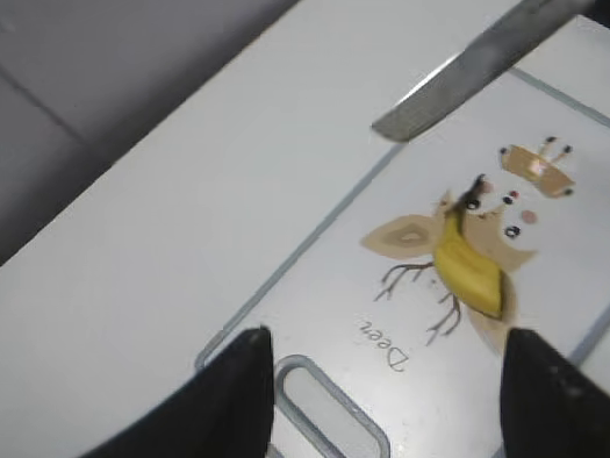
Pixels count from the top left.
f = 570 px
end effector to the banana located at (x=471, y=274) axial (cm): 26
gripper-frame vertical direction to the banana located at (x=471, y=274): down
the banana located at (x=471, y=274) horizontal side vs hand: right
